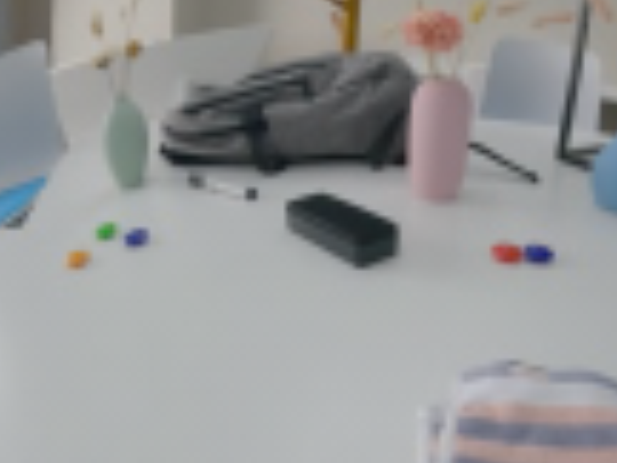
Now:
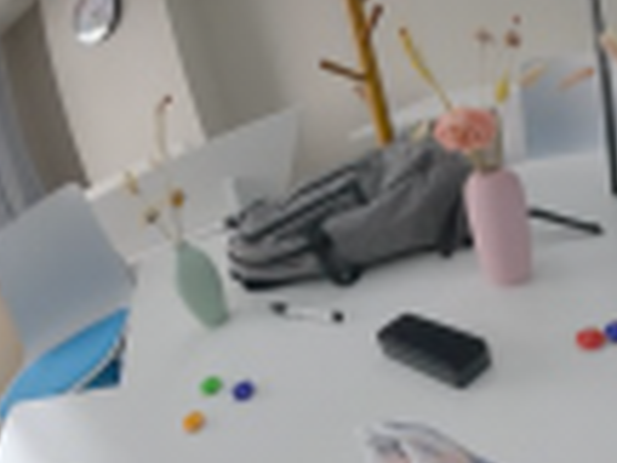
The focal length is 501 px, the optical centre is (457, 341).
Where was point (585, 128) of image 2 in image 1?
[543, 106]
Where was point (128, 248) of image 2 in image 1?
[72, 127]
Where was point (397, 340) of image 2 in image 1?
[305, 211]
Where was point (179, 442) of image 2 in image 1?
[59, 278]
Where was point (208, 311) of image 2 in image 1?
[126, 172]
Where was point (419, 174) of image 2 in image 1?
[371, 83]
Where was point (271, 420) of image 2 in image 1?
[155, 266]
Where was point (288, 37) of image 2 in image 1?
out of view
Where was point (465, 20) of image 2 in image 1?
out of view
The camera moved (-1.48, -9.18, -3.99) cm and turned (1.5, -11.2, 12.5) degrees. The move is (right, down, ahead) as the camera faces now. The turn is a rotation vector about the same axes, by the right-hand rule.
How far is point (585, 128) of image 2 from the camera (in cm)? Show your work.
In image 1: (543, 106)
Lens distortion: too large to triangulate
Depth by eye ≈ 151.3 cm
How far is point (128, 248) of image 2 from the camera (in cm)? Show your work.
In image 1: (72, 127)
Lens distortion: too large to triangulate
Depth by eye ≈ 157.1 cm
